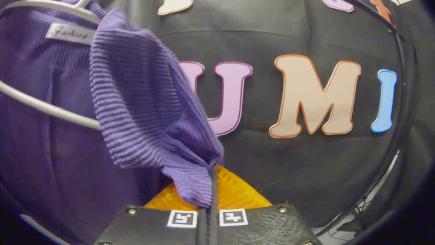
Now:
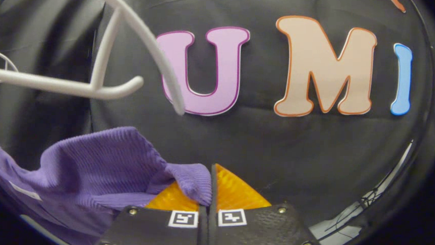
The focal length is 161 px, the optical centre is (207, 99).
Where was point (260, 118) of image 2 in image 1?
[258, 139]
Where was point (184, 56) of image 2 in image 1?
[195, 85]
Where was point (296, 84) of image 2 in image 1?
[288, 112]
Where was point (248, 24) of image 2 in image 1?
[251, 60]
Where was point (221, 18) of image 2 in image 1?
[228, 53]
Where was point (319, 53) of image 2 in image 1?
[308, 86]
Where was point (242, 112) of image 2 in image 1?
[243, 134]
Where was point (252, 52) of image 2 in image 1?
[253, 85]
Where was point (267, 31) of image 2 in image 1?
[267, 66]
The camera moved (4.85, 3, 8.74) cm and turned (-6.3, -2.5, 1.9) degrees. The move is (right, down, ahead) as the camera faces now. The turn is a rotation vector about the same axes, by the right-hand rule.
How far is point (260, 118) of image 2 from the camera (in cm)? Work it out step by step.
In image 1: (258, 139)
Lens distortion: too large to triangulate
Estimated depth ~ 43.8 cm
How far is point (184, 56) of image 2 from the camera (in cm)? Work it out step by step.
In image 1: (195, 85)
Lens distortion: too large to triangulate
Estimated depth ~ 47.5 cm
